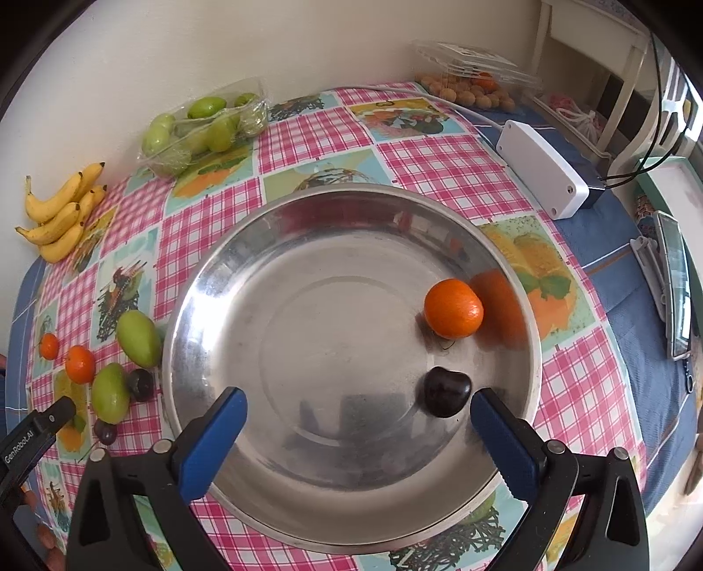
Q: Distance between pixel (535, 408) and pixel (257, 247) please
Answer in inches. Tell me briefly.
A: The estimated distance from pixel (257, 247) to pixel (535, 408) is 8.3 inches.
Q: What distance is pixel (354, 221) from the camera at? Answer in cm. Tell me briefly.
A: Pixel (354, 221) is at a depth of 19.4 centimeters.
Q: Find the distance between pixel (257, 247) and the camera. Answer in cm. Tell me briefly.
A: Relative to the camera, pixel (257, 247) sits at a depth of 18.7 centimeters.
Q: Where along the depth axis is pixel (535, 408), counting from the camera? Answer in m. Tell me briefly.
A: The range from the camera to pixel (535, 408) is 0.117 meters.
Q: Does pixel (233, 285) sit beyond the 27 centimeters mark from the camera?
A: no
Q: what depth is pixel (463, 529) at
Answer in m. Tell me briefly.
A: Measured from the camera, pixel (463, 529) is 0.119 meters away.
